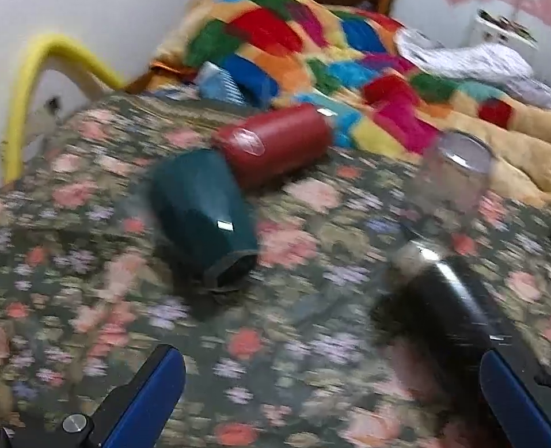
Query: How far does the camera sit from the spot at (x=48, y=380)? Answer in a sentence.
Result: The distance between the lens and the spot at (x=48, y=380) is 0.237 m.
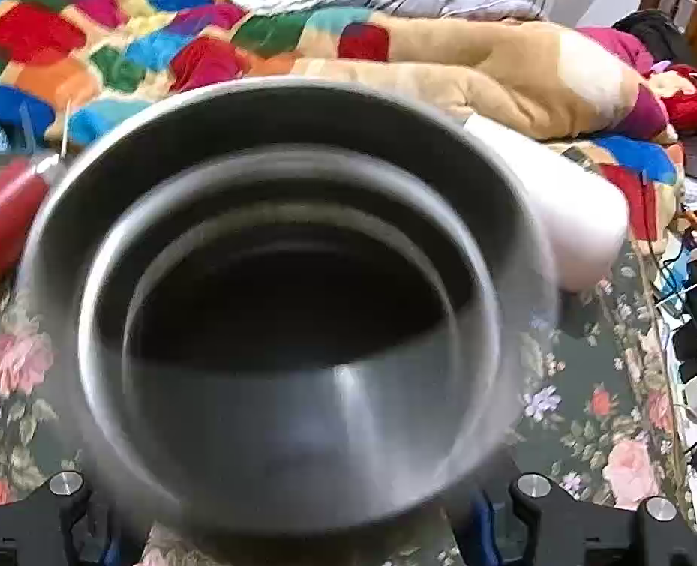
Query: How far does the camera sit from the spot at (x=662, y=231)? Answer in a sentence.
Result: The distance between the lens and the spot at (x=662, y=231) is 0.585 m.
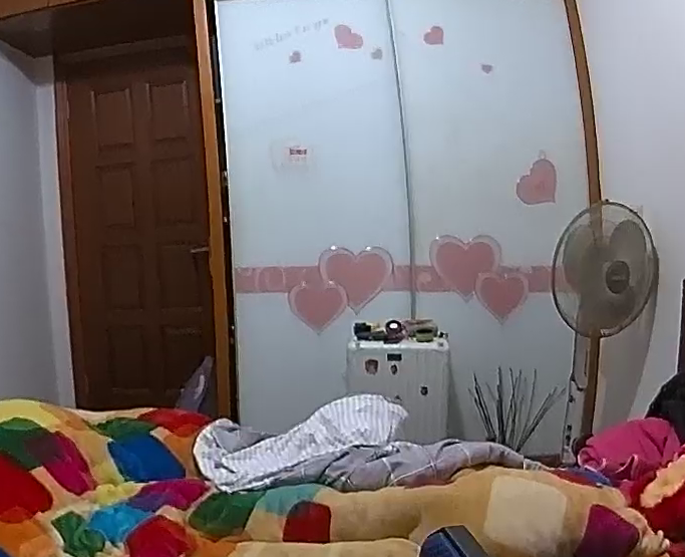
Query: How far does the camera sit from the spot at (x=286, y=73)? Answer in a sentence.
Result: The distance between the lens and the spot at (x=286, y=73) is 2.358 m.
